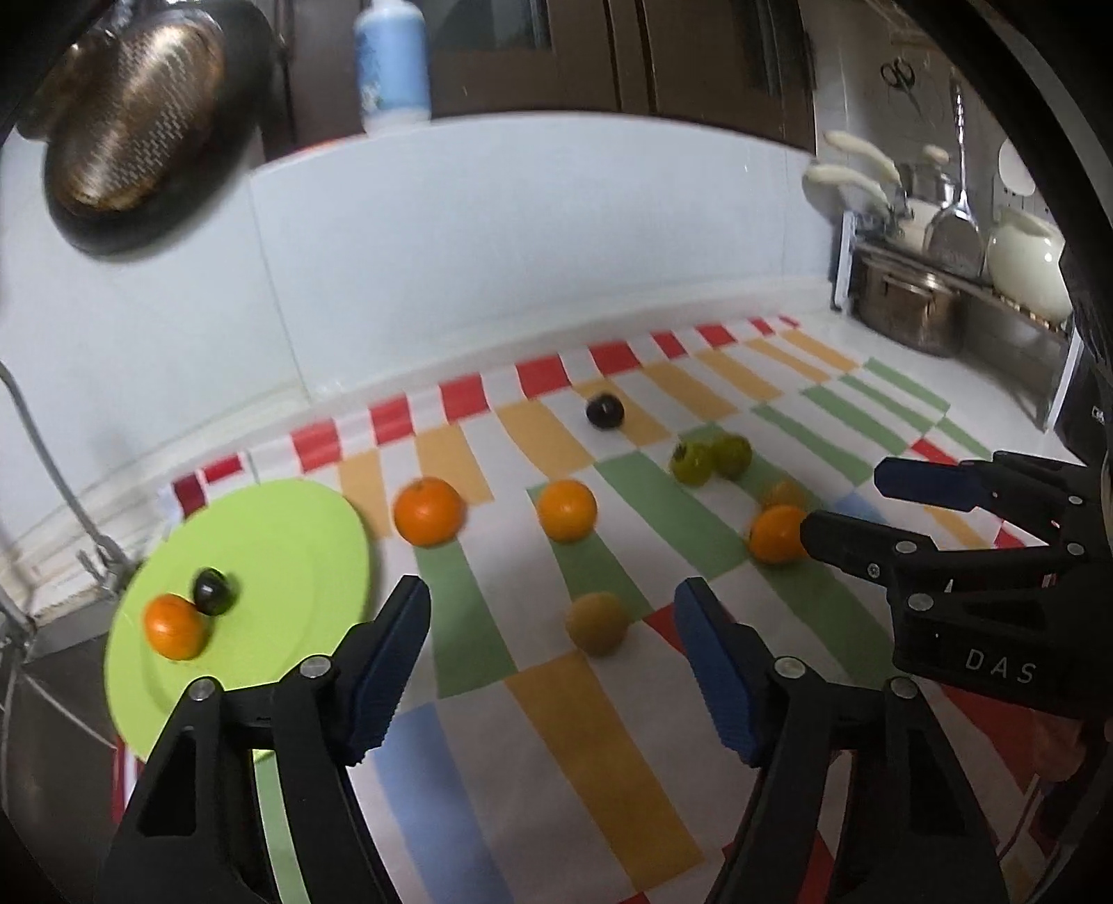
[request] is the yellowish fruit located at <597, 623> over 1.5 cm wide
[reply] yes
[request] Given the striped cloth and the dark green fruit located at <693, 462>, return the one farther from the camera.
[reply] the dark green fruit
